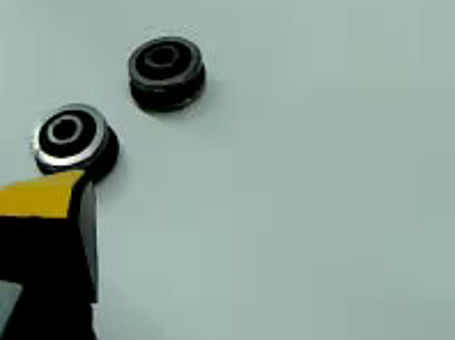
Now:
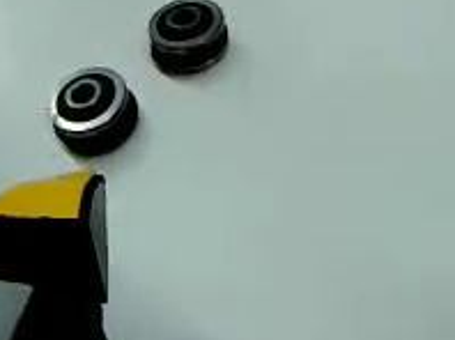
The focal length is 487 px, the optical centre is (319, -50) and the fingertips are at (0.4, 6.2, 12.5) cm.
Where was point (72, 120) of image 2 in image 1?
[54, 155]
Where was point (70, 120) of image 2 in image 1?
[51, 155]
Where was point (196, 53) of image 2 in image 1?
[175, 92]
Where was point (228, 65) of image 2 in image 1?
[207, 102]
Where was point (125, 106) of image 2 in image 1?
[106, 143]
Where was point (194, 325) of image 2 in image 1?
out of view
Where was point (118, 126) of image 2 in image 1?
[100, 161]
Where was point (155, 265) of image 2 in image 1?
[143, 287]
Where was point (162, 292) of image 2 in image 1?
[151, 315]
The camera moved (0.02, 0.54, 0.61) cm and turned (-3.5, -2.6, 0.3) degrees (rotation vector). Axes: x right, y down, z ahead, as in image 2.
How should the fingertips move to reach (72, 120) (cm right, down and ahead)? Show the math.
Match in image 1: (54, 155)
Lens distortion: too large to triangulate
Depth: about 19.1 cm
Right of the camera: about -11.2 cm
Down from the camera: about 7.7 cm
Offset = (right, down, depth) - fingertips = (-11.2, 7.7, 19.1) - (0.4, 6.2, 12.5) = (-11.6, 1.5, 6.6) cm
Is that point where the fingertips would close? no
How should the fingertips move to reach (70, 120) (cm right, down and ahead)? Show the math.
Match in image 1: (51, 155)
Lens distortion: too large to triangulate
Depth: about 19.1 cm
Right of the camera: about -11.4 cm
Down from the camera: about 7.7 cm
Offset = (right, down, depth) - fingertips = (-11.4, 7.7, 19.1) - (0.4, 6.2, 12.5) = (-11.8, 1.5, 6.6) cm
Is that point where the fingertips would close? no
